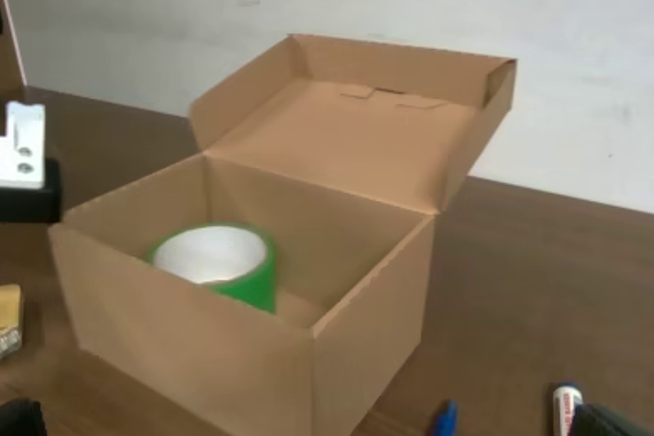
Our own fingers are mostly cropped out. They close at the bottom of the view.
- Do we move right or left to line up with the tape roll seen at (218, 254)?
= left
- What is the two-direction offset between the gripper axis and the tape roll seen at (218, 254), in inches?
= left by 2.5 and down by 4.0
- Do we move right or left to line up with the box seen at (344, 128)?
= right
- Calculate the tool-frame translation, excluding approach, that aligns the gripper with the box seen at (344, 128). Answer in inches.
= right by 1.0 and down by 1.3
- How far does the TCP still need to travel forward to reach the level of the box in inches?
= 13.2
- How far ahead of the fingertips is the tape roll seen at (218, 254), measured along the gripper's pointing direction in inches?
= 10.2
